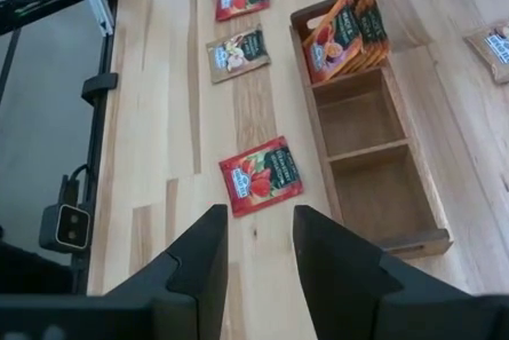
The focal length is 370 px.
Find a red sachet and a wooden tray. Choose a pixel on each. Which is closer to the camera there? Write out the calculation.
Red sachet: at (261, 172), depth ≈ 38.0 cm
Wooden tray: at (380, 187), depth ≈ 32.8 cm
Compare the depths: 32.8 < 38.0
Closer to the camera: wooden tray
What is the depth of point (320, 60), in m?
0.365
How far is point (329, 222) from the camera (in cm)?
9.2
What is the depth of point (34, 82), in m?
2.119
